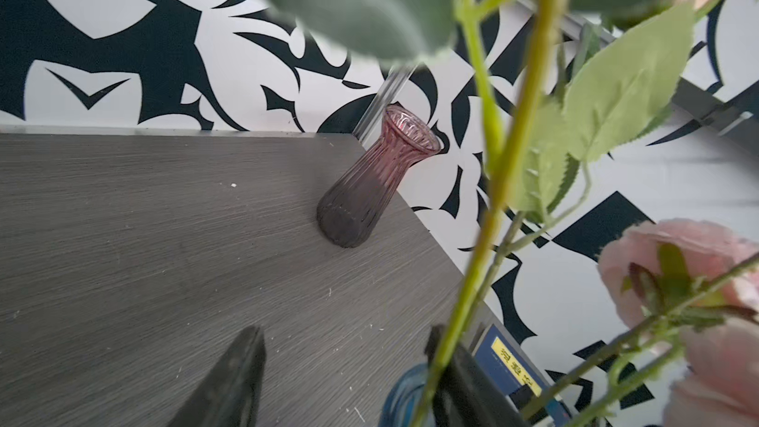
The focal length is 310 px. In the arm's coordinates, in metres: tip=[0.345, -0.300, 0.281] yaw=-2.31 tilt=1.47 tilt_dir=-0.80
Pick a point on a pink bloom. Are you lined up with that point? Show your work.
Pink bloom: at (706, 252)
Where the gripper would land if it went straight down: (339, 347)
Offset right in the picture: about 0.192 m
Offset up in the picture: about 0.064 m
Picture right, in the arm's axes = (cos(yaw), sin(yaw)) = (cos(-2.31), sin(-2.31)) = (-0.674, -0.739)
Picture up, in the arm's axes = (-sin(yaw), cos(yaw)) = (0.739, -0.674)
Move = offset right * picture right + offset up * picture up = 0.192 * (-0.674, -0.739) + 0.064 * (0.739, -0.674) = (-0.082, -0.185) m
Goal = tip + move = (0.345, -0.300) + (-0.082, -0.185) = (0.263, -0.485) m
Distance to move = sqrt((-0.082)^2 + (-0.185)^2) = 0.202 m
Lined up (within 0.02 m)? 0.202 >= 0.02, so no
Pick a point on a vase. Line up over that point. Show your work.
Vase: at (354, 201)
Where the gripper would land if it went straight down: (339, 347)
Offset right in the picture: about 0.126 m
Offset up in the picture: about 0.326 m
Picture right, in the arm's axes = (cos(yaw), sin(yaw)) = (cos(-2.31), sin(-2.31)) = (-0.674, -0.739)
Picture up, in the arm's axes = (-sin(yaw), cos(yaw)) = (0.739, -0.674)
Move = offset right * picture right + offset up * picture up = 0.126 * (-0.674, -0.739) + 0.326 * (0.739, -0.674) = (0.156, -0.313) m
Goal = tip + move = (0.345, -0.300) + (0.156, -0.313) = (0.501, -0.613) m
Distance to move = sqrt(0.156^2 + (-0.313)^2) = 0.350 m
Lined up already (within 0.02 m)? 0.350 >= 0.02, so no
